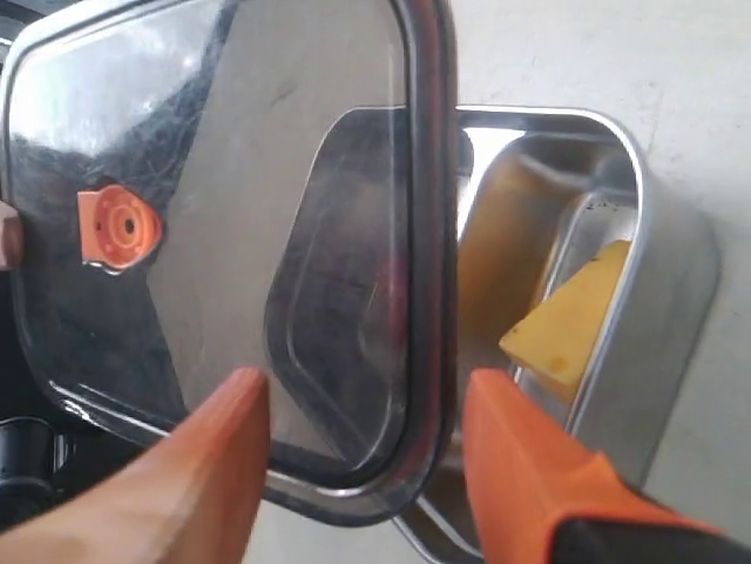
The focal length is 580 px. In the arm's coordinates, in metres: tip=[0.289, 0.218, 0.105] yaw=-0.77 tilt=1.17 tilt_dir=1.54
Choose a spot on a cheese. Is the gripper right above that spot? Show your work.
Cheese: pixel (576, 323)
Going straight down, the gripper lands at: (722, 447)
Gap right in the image ≈ -0.025 m
Gap up in the image ≈ 0.043 m
Image right, in the arm's axes = (cos(yaw), sin(yaw)) = (cos(-0.77), sin(-0.77)) = (0.718, -0.696)
Image up, in the arm's axes = (-sin(yaw), cos(yaw)) = (0.696, 0.718)
Move = gap right × image right + gap up × image up = -0.025 × (0.718, -0.696) + 0.043 × (0.696, 0.718) = (0.012, 0.048) m
New position = tip + move = (0.289, 0.218) + (0.012, 0.048) = (0.301, 0.266) m
Distance to move = √(0.012² + 0.048²) = 0.049 m
Lined up (within 0.02 m)? 0.049 ≥ 0.02, so no
